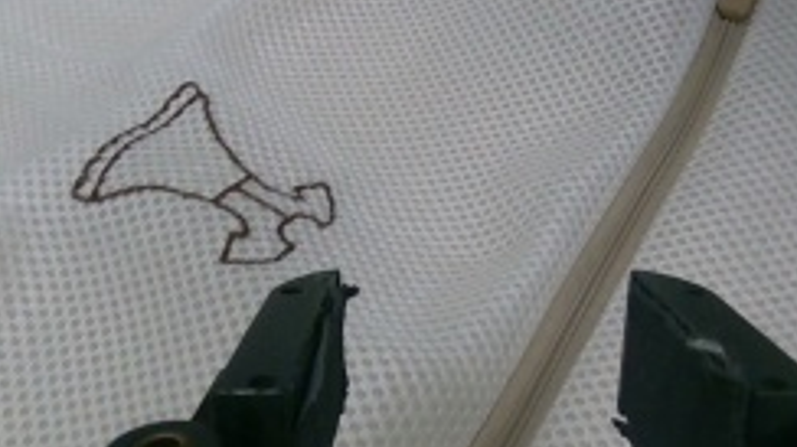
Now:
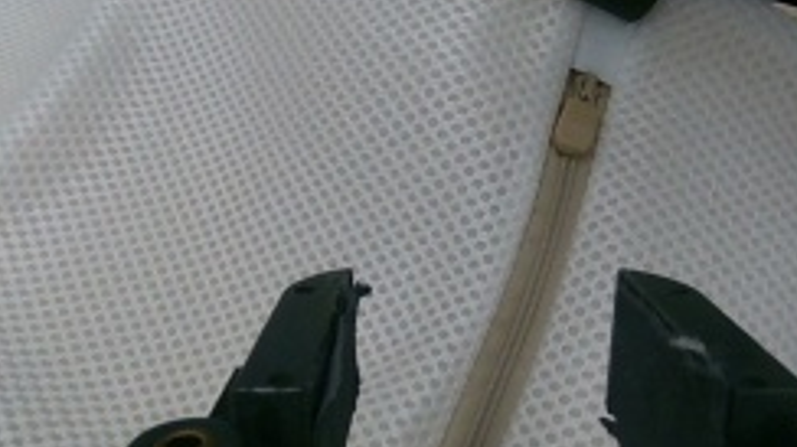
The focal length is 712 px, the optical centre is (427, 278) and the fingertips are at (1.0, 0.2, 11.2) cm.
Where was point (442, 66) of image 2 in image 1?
out of view
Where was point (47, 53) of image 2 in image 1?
out of view
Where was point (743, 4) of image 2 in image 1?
out of view
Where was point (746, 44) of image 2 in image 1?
out of view
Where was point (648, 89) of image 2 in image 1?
out of view
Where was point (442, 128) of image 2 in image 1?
out of view
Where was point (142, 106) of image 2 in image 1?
out of view
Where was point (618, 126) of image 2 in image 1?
[770, 2]
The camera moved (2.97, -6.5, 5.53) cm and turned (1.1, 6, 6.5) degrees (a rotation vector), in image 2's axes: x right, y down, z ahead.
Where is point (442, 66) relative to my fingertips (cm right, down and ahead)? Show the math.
Match in image 1: out of view, so can't triangulate
Depth by eye ≈ 19.1 cm
Right of the camera = (x - centre x) * depth / focal length = (442 - 427) * 19.1 / 712 = 0.4 cm
Down from the camera = (y - centre y) * depth / focal length = (66 - 278) * 19.1 / 712 = -5.7 cm
From the fingertips = (right, down, depth) - fingertips = (0.4, -5.7, 19.1) - (1.0, 0.2, 11.2) = (-0.6, -5.9, 7.9) cm
If I closed now, would that point be between the fingertips? no
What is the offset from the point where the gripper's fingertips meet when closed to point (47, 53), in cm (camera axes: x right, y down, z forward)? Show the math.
Match in image 1: out of view, so can't triangulate
Depth by eye ≈ 24.2 cm
Right of the camera ≈ -13.1 cm
Down from the camera ≈ -7.7 cm
From the fingertips = (right, down, depth) - fingertips = (-13.1, -7.7, 24.2) - (1.0, 0.2, 11.2) = (-14.1, -7.9, 13.0) cm
If I closed now, would that point be between the fingertips? no
